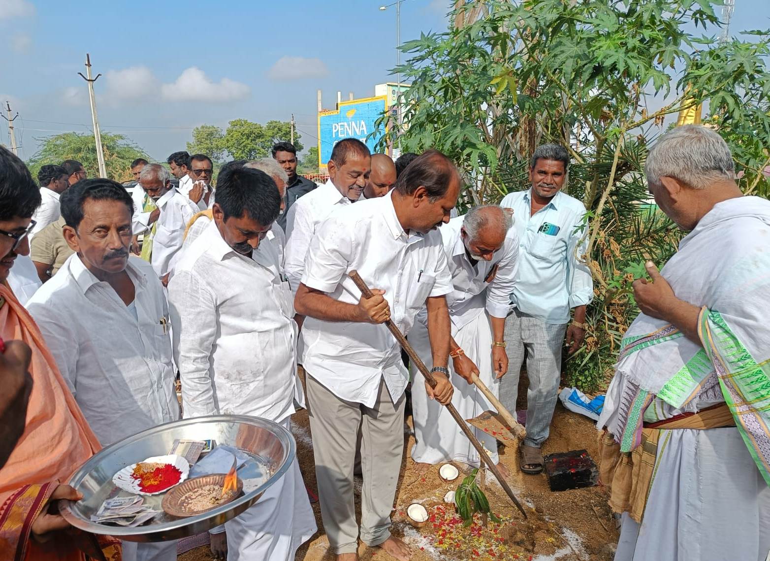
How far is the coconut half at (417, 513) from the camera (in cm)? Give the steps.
Edges: (406, 513), (428, 513)
Physical size ≈ 13.6 cm
Size in the image = 428 - 406 = 22 px
Focal length ≈ 510 px
Depth = focal length * physical size / size in the image = 510 * 13.6 / 22 = 315.3 cm
